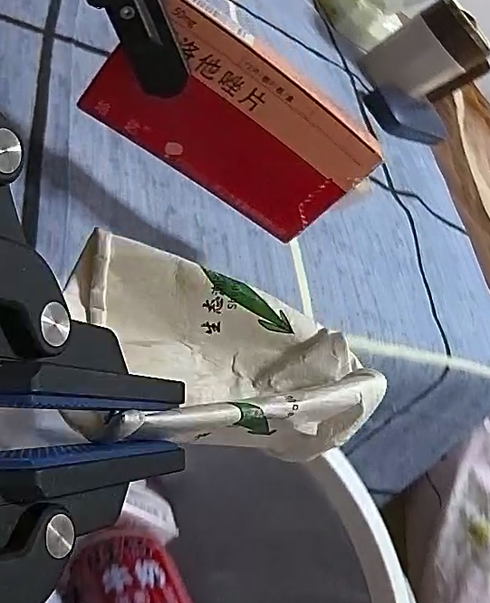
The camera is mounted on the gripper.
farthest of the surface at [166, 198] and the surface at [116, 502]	The surface at [166, 198]
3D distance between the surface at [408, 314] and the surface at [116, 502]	31.7 centimeters
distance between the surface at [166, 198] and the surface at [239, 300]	11.6 centimeters
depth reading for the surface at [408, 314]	37.9 centimeters
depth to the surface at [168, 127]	21.5 centimeters
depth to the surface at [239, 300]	17.3 centimeters
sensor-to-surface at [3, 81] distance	23.4 centimeters
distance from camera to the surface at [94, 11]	30.9 centimeters
